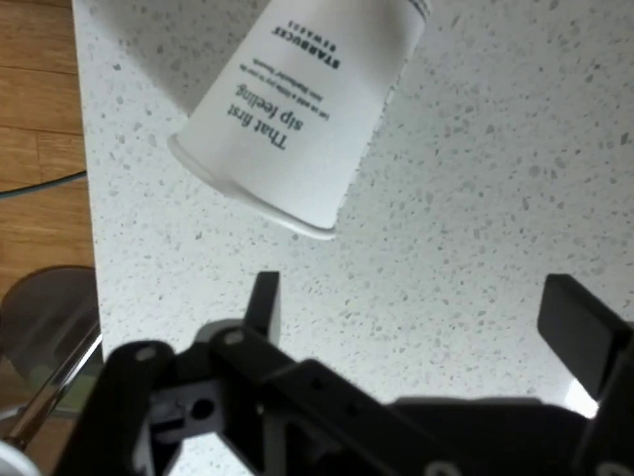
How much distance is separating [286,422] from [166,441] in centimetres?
3.3

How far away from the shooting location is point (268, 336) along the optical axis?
0.413ft

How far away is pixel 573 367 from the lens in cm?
13.9

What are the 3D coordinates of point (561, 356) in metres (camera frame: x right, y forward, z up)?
(0.074, 0.146, -0.036)

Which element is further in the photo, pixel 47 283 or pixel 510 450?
pixel 47 283

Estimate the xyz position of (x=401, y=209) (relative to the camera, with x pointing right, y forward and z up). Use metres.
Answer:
(0.043, 0.249, 0.015)

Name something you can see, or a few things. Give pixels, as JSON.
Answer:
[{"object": "cup", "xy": [302, 98]}]

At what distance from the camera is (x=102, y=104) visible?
0.23 meters

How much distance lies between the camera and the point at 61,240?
4.238 ft

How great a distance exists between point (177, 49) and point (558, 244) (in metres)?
0.21

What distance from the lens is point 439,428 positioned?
87 millimetres

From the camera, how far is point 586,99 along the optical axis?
0.743 ft

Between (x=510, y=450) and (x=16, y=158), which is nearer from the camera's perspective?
(x=510, y=450)

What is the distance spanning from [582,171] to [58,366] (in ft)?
5.20

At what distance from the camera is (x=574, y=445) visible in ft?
0.27

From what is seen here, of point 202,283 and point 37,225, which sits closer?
point 202,283

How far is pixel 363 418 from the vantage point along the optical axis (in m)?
0.08

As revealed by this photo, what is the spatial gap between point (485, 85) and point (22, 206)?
4.339 feet
